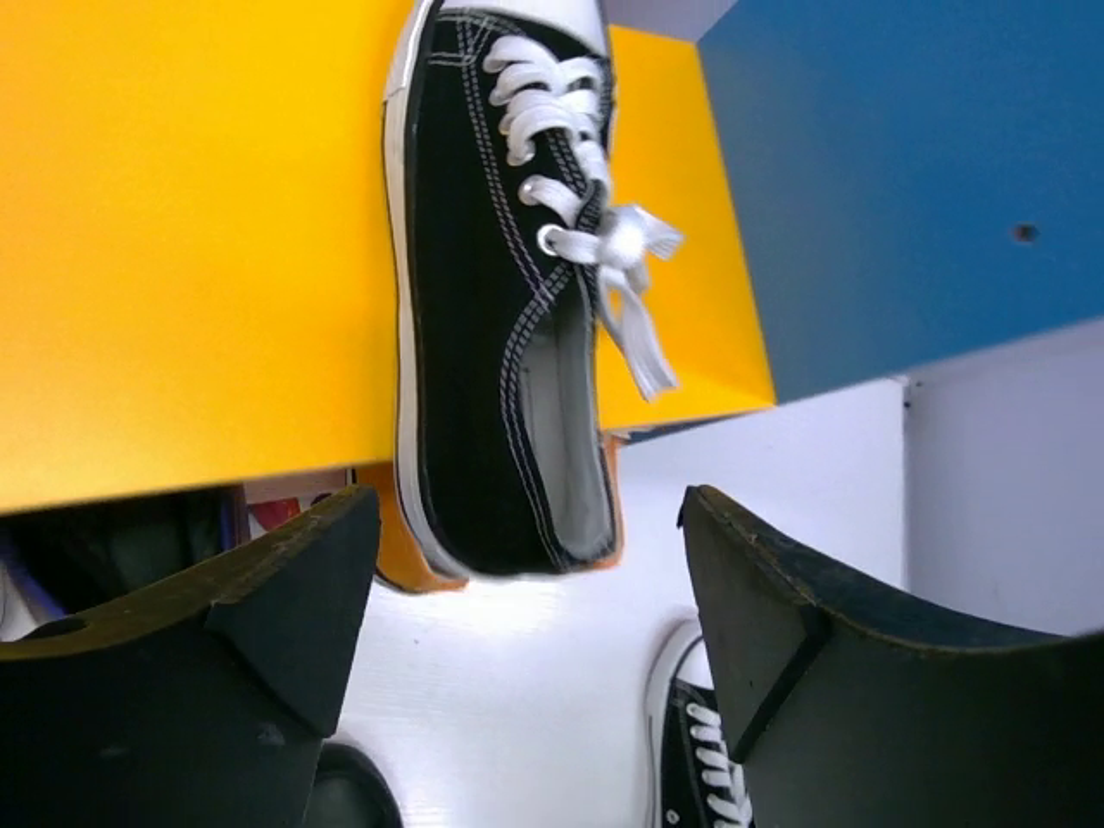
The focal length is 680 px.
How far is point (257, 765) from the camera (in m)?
0.090
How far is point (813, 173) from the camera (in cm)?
30.0
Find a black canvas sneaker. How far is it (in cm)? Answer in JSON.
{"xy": [514, 254], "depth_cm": 20.3}
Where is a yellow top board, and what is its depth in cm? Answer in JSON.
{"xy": [197, 309], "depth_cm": 21.5}
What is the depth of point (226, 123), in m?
0.228
